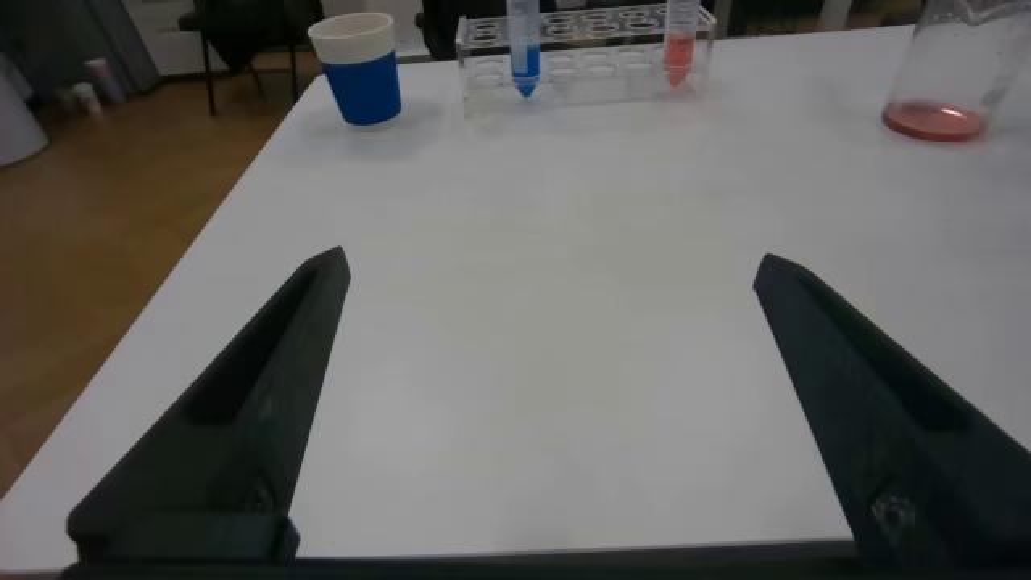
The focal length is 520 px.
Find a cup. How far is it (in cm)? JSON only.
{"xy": [351, 37], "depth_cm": 44.1}
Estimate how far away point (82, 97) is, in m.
2.542
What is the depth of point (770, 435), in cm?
24.3
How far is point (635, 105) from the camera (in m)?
0.505
